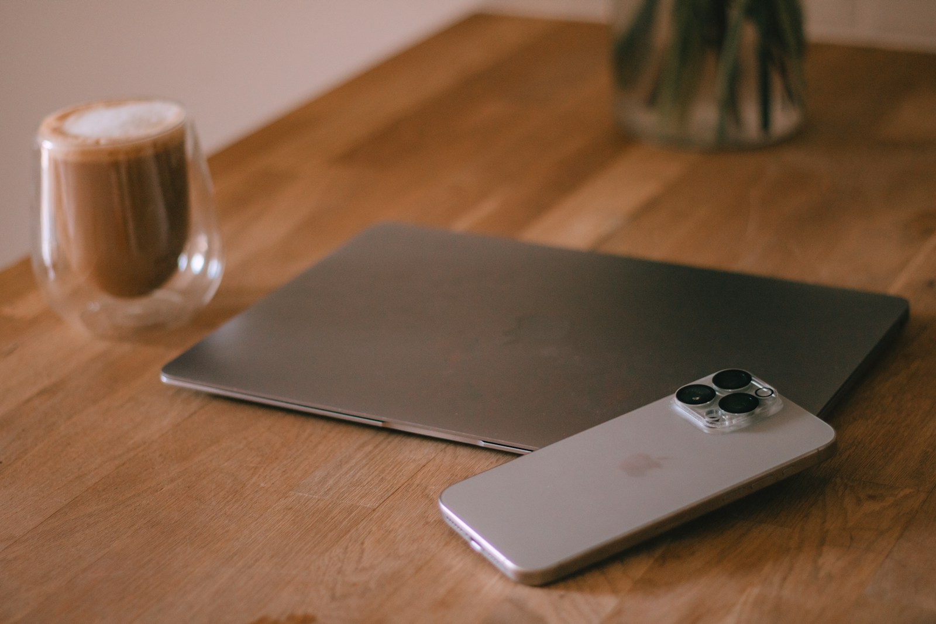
### Measure longest side of the smartphone seen at 636,475. I need it in centimeters.
14.7 centimetres.

### Measure longest side of the laptop. I need it in centimeters.
34.5 centimetres.

### Which of the laptop and the smartphone seen at 636,475 is at the front, depth-wise?
The smartphone.

### Confirm or deny: the double-walled glass seen at 124,217 is wider than 20 centimetres.
No.

